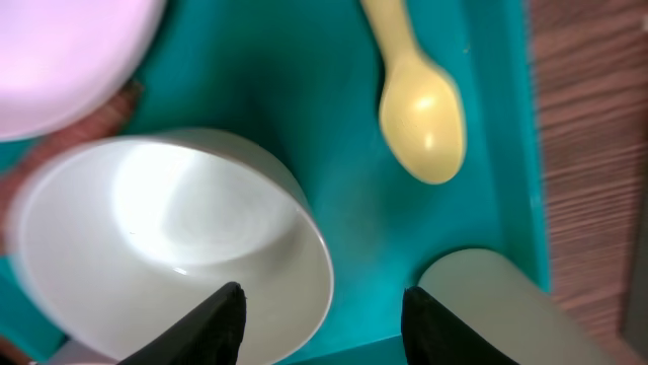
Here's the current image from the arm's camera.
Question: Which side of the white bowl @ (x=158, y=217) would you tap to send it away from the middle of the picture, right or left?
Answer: Right.

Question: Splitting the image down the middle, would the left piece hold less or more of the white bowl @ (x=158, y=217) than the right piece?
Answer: More.

